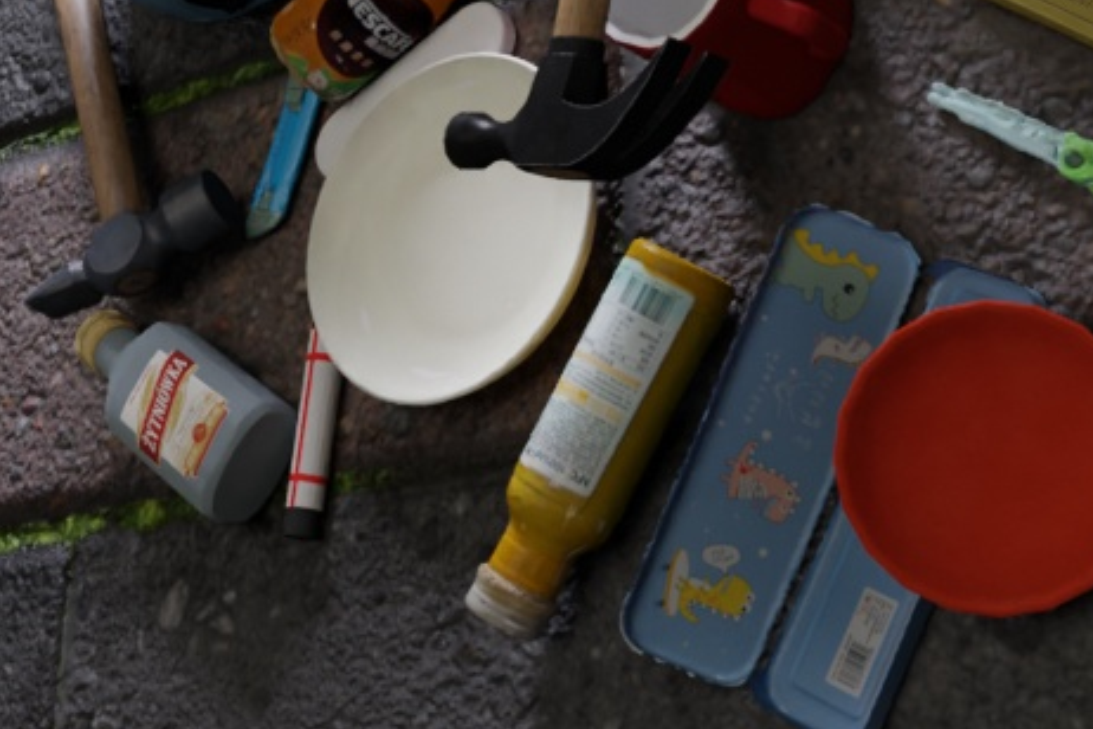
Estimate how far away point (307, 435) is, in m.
1.120
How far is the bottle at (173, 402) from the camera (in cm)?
118.1
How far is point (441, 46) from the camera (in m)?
1.149
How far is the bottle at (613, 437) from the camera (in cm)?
98.9
